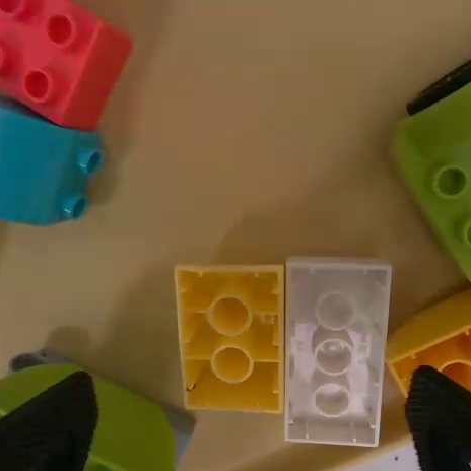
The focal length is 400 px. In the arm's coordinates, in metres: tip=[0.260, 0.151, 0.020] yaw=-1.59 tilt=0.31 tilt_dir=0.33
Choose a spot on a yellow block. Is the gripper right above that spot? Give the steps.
Yellow block: at (203, 350)
Spot straight below the gripper: (263, 340)
Offset right in the picture ≈ -0.020 m
Offset up in the picture ≈ -0.004 m
Picture right, in the arm's axes = (cos(yaw), sin(yaw)) = (cos(-1.59), sin(-1.59)) = (-0.019, -1.000)
Picture up, in the arm's axes = (-sin(yaw), cos(yaw)) = (1.000, -0.019)
Move = offset right × picture right + offset up × picture up = -0.020 × (-0.019, -1.000) + (-0.004) × (1.000, -0.019) = (-0.004, 0.020) m
Goal = tip + move = (0.260, 0.151) + (-0.004, 0.020) = (0.256, 0.171) m
Distance to move = √((-0.004)² + 0.020²) = 0.02040 m
Lined up (within 0.02 m)? 0.02040 ≥ 0.02, so no
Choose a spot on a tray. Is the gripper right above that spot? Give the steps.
Tray: at (263, 122)
Spot straight below the gripper: (263, 340)
Offset right in the picture ≈ -0.001 m
Offset up in the picture ≈ 0.069 m
Picture right, in the arm's axes = (cos(yaw), sin(yaw)) = (cos(-1.59), sin(-1.59)) = (-0.019, -1.000)
Picture up, in the arm's axes = (-sin(yaw), cos(yaw)) = (1.000, -0.019)
Move = offset right × picture right + offset up × picture up = -0.001 × (-0.019, -1.000) + 0.069 × (1.000, -0.019) = (0.069, 0.000) m
Goal = tip + move = (0.260, 0.151) + (0.069, 0.000) = (0.329, 0.151) m
Distance to move = √(0.069² + 0.000²) = 0.069 m
Lined up (within 0.02 m)? 0.069 ≥ 0.02, so no
